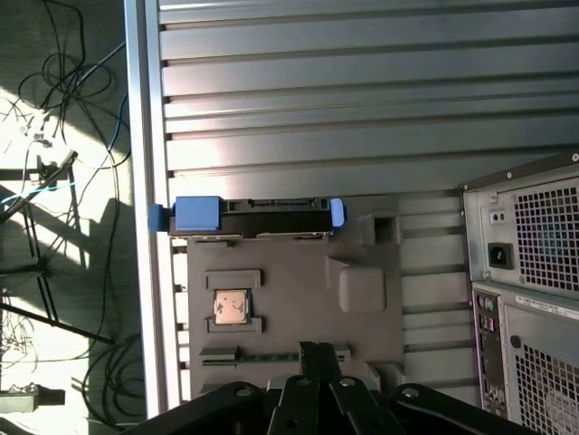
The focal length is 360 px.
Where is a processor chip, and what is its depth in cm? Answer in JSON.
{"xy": [232, 303], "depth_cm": 35.7}
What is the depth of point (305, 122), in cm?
38.1
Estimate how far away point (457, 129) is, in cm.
38.2
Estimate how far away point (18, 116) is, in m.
1.199
